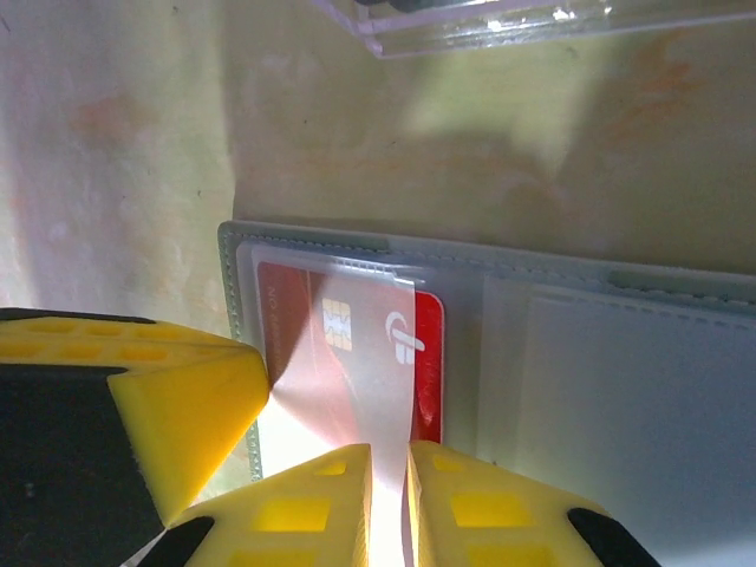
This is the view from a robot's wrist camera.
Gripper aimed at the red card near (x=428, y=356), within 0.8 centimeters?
No
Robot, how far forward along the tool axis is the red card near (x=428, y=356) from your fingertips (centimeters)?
1.3 centimeters
